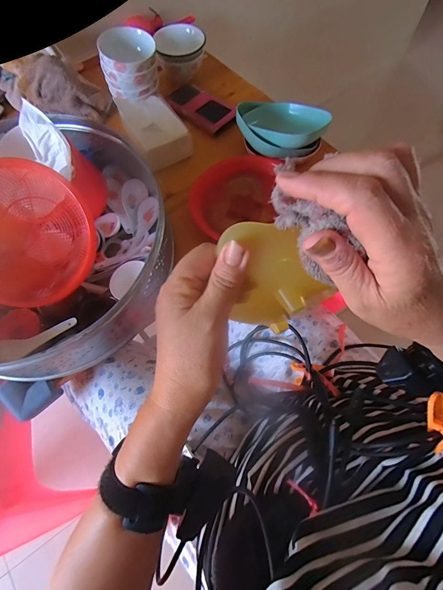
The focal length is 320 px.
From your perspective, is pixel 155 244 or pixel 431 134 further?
pixel 431 134

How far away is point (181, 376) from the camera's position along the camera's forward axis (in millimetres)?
223

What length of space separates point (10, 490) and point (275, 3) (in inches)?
85.54

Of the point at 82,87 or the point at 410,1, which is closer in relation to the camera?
the point at 82,87

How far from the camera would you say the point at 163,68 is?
2.267 ft

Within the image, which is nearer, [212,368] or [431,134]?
[212,368]

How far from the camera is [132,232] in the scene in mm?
530

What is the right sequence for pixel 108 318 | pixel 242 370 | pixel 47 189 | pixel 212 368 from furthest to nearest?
pixel 242 370 > pixel 47 189 > pixel 108 318 > pixel 212 368

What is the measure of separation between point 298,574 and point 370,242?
233mm

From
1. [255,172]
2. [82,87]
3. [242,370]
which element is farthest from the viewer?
[82,87]

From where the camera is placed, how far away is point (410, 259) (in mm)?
172

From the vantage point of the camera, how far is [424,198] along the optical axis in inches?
62.88

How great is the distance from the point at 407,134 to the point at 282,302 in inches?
63.43

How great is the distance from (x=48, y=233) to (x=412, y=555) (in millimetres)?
511

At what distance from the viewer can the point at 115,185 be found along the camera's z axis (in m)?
0.57

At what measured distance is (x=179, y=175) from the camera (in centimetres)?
60.7

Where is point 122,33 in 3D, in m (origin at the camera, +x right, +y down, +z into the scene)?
(-0.185, -0.487, 0.594)

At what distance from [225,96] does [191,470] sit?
735 millimetres

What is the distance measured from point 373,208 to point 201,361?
0.14 m

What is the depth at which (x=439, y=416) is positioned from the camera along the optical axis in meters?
0.28

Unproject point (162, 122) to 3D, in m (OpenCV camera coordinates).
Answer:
(-0.108, -0.315, 0.583)

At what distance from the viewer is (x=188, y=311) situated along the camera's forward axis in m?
0.22

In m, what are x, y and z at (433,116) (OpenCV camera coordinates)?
(0.994, -0.835, 1.492)
